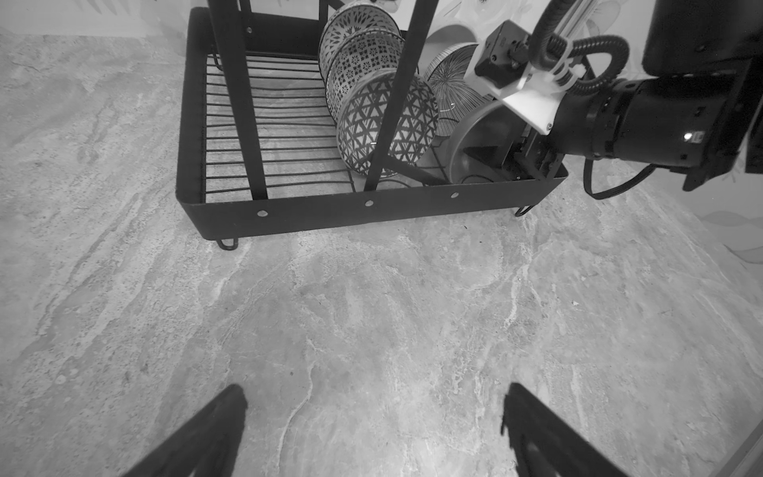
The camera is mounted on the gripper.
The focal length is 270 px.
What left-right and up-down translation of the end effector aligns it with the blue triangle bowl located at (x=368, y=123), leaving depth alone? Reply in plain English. Jog 0.4 centimetres to the left and 6.7 centimetres up.
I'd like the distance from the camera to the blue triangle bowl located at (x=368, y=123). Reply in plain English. It's roughly 28.1 centimetres from the lens.
